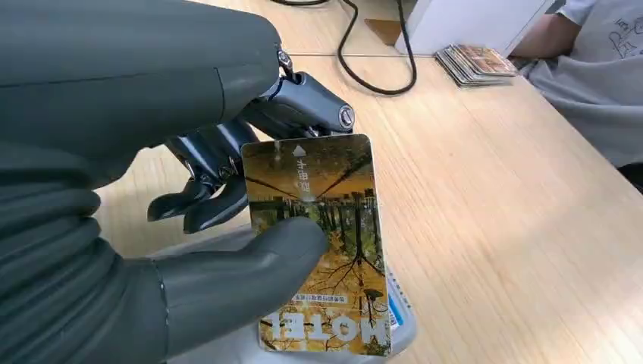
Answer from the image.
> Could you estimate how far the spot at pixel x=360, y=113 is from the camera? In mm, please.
259 mm, roughly.
